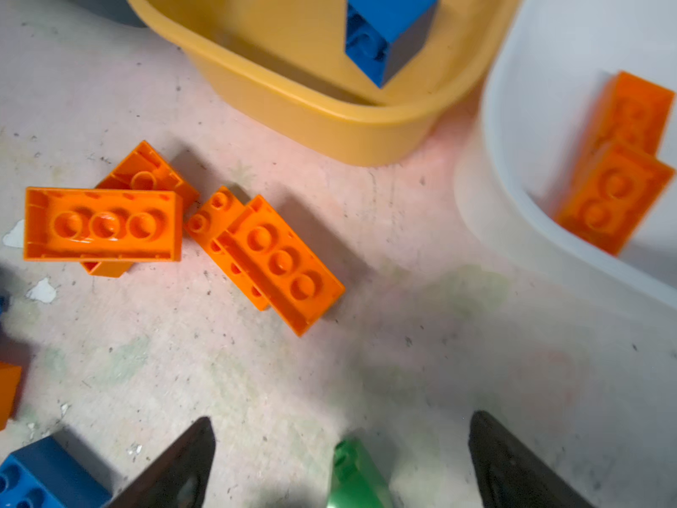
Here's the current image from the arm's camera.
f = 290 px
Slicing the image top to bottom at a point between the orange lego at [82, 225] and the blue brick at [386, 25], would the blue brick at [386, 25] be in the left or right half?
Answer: right
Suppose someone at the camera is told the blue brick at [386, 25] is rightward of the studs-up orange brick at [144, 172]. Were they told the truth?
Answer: yes
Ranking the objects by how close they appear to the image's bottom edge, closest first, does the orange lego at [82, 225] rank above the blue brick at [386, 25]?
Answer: yes
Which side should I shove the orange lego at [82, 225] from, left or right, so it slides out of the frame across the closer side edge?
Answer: right
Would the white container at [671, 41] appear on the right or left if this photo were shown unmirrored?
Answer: right
